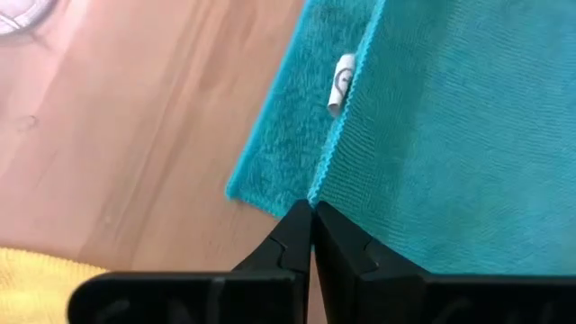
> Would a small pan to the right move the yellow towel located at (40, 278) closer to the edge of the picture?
Yes.
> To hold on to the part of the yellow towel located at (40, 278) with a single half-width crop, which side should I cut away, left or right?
Right.
